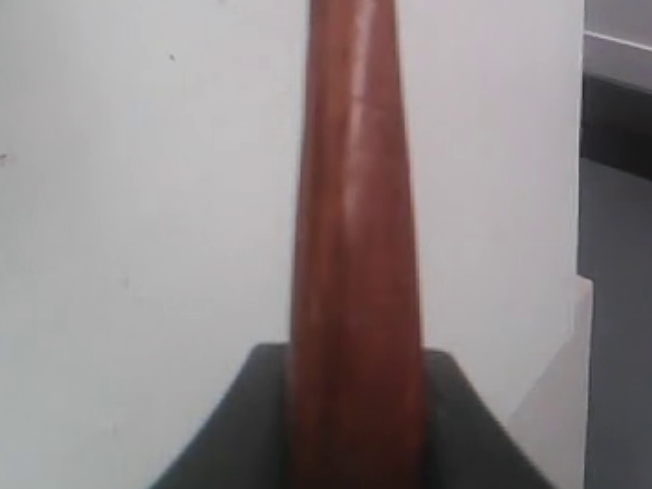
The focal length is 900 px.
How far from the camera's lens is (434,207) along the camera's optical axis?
0.454 m

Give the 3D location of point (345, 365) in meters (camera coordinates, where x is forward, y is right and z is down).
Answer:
(0.102, 0.002, 0.013)

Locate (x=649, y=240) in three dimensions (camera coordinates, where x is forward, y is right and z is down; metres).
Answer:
(1.070, 0.386, -0.004)

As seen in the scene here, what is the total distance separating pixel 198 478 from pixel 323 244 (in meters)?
0.029

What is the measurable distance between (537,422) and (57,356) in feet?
1.625

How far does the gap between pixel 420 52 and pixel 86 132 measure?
7.01 inches

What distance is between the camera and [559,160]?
0.562 metres

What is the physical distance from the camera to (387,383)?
0.102 meters

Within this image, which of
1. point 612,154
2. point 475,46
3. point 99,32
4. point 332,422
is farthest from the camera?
point 612,154

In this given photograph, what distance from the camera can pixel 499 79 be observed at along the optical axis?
0.463 meters

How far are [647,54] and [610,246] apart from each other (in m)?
0.239

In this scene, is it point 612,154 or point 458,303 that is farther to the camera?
point 612,154

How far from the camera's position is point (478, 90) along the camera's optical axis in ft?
1.480

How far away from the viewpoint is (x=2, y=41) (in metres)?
0.240

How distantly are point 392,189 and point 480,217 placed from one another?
404mm

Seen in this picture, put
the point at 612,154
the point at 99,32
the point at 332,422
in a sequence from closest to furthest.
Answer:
the point at 332,422 < the point at 99,32 < the point at 612,154

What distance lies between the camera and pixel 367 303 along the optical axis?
0.333 feet

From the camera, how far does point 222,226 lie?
0.330 metres

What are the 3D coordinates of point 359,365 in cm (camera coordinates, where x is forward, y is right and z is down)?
(10.1, 0.4, 1.3)

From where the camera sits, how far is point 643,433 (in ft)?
3.656

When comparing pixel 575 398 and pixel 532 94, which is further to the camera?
pixel 575 398

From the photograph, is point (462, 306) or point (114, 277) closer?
point (114, 277)

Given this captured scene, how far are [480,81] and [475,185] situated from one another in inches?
2.33
